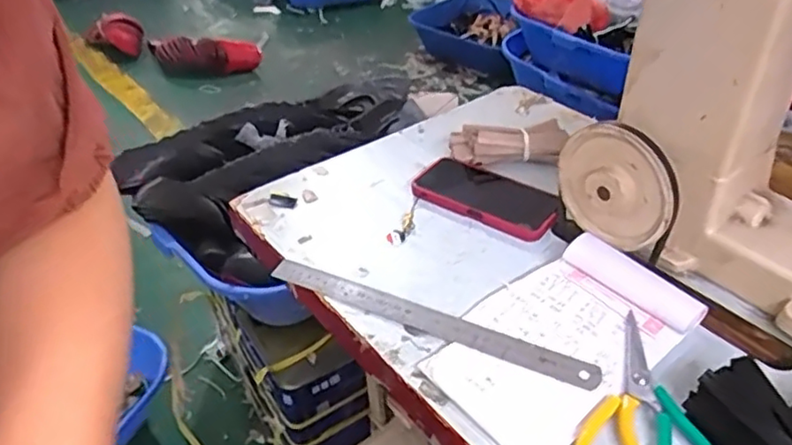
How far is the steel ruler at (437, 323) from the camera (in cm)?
58.6
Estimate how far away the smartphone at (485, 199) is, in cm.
72.5
